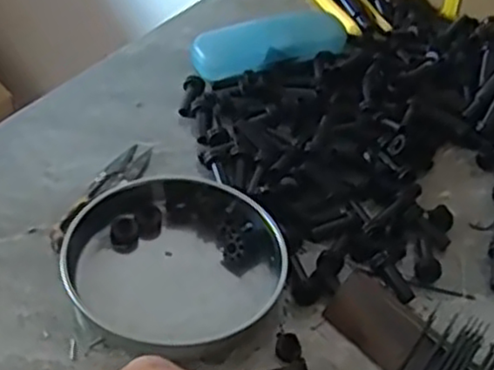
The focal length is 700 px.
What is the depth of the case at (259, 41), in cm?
63.6
